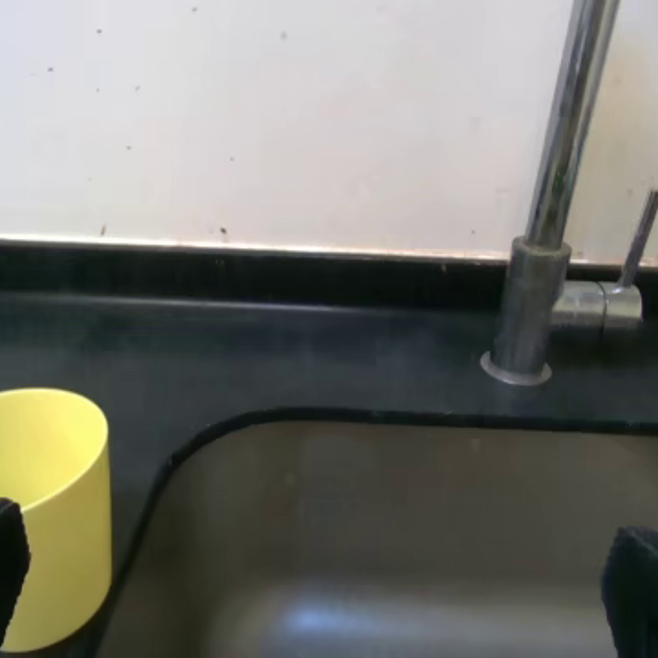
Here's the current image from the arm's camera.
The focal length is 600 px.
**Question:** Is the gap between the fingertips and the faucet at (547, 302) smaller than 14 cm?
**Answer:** no

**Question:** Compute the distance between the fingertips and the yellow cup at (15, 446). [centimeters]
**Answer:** about 20.7 cm

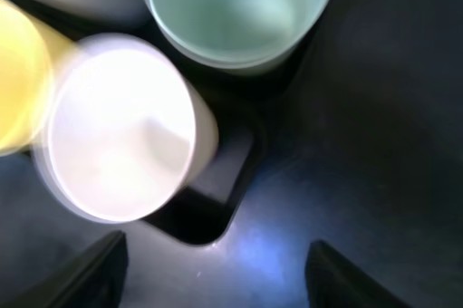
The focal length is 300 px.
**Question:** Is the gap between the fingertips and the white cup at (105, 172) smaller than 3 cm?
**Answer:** no

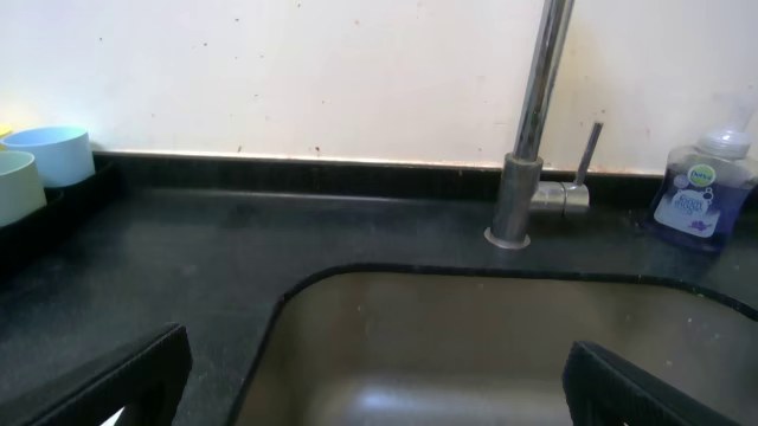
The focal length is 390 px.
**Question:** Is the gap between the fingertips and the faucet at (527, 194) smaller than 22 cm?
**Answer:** no

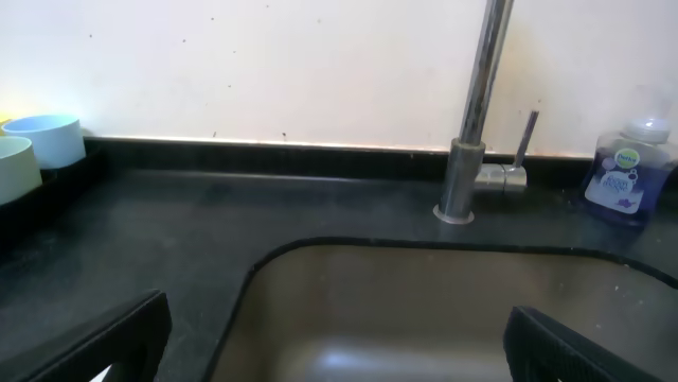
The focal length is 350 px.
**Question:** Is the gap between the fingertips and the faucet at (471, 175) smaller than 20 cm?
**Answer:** no

